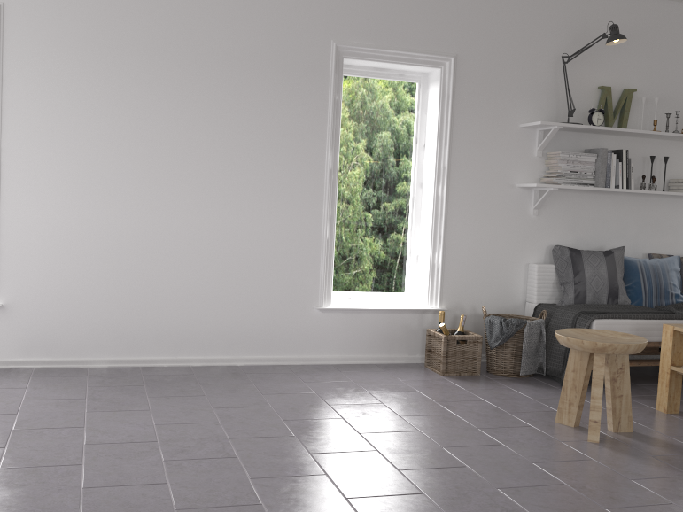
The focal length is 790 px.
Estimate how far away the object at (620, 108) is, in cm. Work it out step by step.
Opposite edges: (610, 86), (610, 127)
Actual span ~ 28.8 cm
Span in pixels = 127 - 86 = 41 px
Depth = focal length * actual span / span in pixels = 790 * 28.8 / 41 = 554.9 cm
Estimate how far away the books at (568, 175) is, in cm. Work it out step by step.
Opposite edges: (545, 173), (594, 176)
Actual span ~ 34.2 cm
Span in pixels = sqrt((594 - 545)**2 + (176 - 173)**2) = 49 px
Depth = focal length * actual span / span in pixels = 790 * 34.2 / 49 = 551.4 cm
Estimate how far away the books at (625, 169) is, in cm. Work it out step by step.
Opposite edges: (625, 148), (624, 189)
Actual span ~ 28.5 cm
Span in pixels = sqrt((625 - 624)**2 + (189 - 148)**2) = 41 px
Depth = focal length * actual span / span in pixels = 790 * 28.5 / 41 = 549.1 cm
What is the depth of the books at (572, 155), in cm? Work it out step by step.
Opposite edges: (546, 155), (592, 154)
Actual span ~ 32.1 cm
Span in pixels = sqrt((592 - 546)**2 + (155 - 154)**2) = 46 px
Depth = focal length * actual span / span in pixels = 790 * 32.1 / 46 = 551.3 cm
